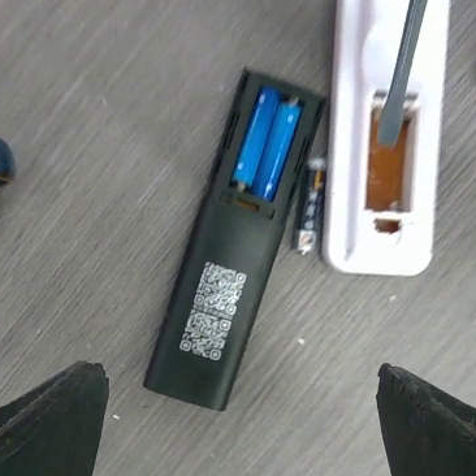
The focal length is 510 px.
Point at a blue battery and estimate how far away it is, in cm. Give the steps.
Position in the image: (265, 186)
Endpoints: (261, 196), (292, 101)
Apparent span = sqrt((292 - 261)**2 + (196 - 101)**2) = 100 px
Actual span ~ 4.4 cm
Depth = focal length * actual span / apparent span = 510 * 4.4 / 100 = 22.4 cm
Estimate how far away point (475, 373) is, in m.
0.255
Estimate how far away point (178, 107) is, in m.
0.230
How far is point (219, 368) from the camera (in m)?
0.228
